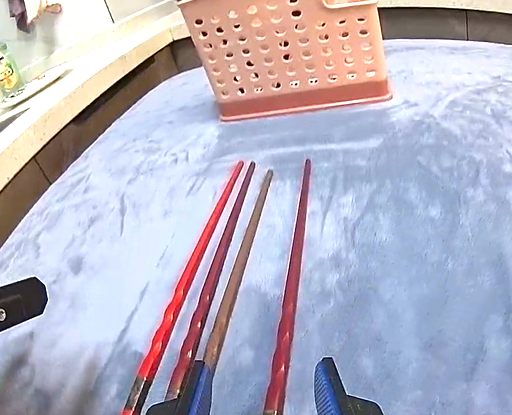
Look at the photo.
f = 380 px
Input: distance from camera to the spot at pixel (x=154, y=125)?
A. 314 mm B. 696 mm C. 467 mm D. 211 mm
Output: C
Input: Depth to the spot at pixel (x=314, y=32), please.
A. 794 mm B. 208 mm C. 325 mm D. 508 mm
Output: C
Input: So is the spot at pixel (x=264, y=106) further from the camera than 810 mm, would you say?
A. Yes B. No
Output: B
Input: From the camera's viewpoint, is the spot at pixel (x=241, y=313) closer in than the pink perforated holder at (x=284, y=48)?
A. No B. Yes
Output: B
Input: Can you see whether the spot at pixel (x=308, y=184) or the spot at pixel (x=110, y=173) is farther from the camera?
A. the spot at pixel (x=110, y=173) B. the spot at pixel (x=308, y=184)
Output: A
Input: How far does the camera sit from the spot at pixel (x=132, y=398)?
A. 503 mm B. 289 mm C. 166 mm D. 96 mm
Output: C
